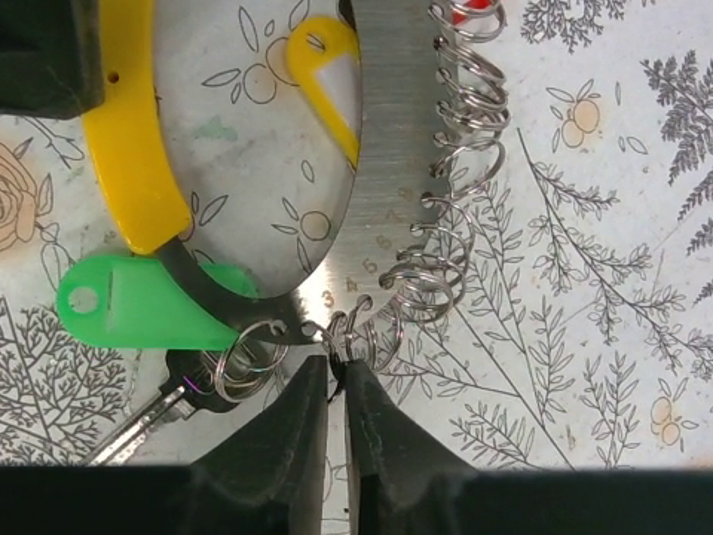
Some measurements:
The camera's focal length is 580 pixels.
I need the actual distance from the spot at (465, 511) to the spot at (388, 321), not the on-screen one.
Approximately 13.0 centimeters

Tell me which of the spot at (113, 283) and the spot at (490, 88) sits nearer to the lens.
The spot at (113, 283)

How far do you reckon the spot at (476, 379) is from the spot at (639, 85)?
Approximately 10.8 centimeters

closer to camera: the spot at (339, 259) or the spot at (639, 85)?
The spot at (339, 259)

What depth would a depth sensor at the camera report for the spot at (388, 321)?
Approximately 16.1 centimeters

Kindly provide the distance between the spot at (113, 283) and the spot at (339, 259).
Approximately 5.6 centimeters

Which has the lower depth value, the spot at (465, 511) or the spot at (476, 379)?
The spot at (465, 511)

